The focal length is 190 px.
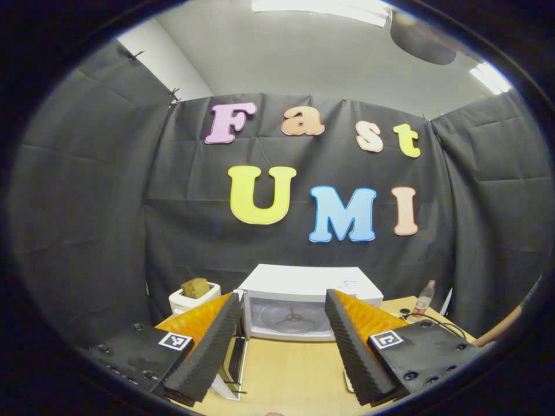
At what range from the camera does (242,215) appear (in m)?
0.929

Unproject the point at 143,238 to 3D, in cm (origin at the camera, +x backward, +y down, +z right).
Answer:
(-82.1, 18.6, -74.8)

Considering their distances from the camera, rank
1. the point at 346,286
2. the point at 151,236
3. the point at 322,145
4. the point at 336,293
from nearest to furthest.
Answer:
the point at 336,293 → the point at 346,286 → the point at 151,236 → the point at 322,145

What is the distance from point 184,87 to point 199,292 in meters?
2.634

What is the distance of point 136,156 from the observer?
0.785m

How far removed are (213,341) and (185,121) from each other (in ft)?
4.423

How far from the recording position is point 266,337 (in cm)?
54.5

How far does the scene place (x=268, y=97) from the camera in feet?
3.622

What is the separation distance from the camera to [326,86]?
79.31 inches

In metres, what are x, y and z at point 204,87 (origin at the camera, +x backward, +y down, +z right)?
(-2.199, -2.200, -1.182)

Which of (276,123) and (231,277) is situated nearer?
(231,277)

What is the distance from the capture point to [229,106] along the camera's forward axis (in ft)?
3.555

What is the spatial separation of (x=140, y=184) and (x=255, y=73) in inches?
94.39

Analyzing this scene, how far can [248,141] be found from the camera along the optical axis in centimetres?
102.6

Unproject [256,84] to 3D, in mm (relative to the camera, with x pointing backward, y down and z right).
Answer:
(-2217, -2138, -331)

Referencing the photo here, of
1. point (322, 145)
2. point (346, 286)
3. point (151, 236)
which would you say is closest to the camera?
point (346, 286)

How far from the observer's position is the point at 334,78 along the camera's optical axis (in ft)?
6.002

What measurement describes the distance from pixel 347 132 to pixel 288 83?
1869 mm

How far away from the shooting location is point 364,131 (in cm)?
104.7

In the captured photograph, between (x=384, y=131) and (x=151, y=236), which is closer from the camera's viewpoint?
(x=151, y=236)

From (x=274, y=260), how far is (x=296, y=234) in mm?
189

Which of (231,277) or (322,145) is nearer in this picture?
(231,277)

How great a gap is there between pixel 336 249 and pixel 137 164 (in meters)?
1.232
